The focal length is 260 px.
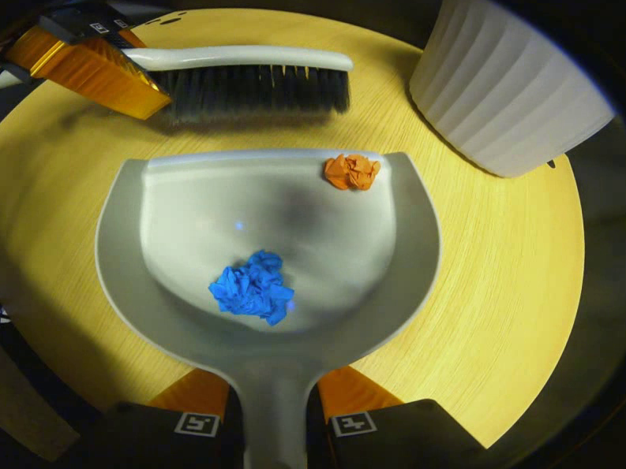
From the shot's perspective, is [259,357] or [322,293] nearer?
[259,357]

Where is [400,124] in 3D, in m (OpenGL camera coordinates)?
(0.090, 0.121, -0.215)

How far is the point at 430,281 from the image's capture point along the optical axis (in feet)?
0.41

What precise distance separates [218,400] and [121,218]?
139 millimetres

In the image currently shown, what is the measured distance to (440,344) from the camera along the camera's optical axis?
0.16 m

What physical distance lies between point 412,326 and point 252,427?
0.423ft

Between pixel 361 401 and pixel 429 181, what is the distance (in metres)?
0.19

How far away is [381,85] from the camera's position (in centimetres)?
23.4

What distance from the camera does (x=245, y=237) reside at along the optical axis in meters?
0.16

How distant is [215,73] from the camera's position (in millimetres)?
122

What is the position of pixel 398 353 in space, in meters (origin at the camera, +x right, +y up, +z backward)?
(0.063, -0.092, -0.150)

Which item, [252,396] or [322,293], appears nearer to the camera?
[252,396]

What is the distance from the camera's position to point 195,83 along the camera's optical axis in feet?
0.40

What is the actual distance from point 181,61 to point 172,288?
167 mm

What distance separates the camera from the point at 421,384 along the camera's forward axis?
0.14 m

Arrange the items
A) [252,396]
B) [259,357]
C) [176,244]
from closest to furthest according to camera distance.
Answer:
[252,396], [259,357], [176,244]

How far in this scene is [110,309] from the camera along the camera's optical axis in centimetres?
13.0

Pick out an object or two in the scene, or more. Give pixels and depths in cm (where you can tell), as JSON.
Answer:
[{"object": "table", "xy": [500, 284]}, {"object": "dustpan", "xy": [161, 299], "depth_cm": 13.2}, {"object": "white bin", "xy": [504, 106]}]
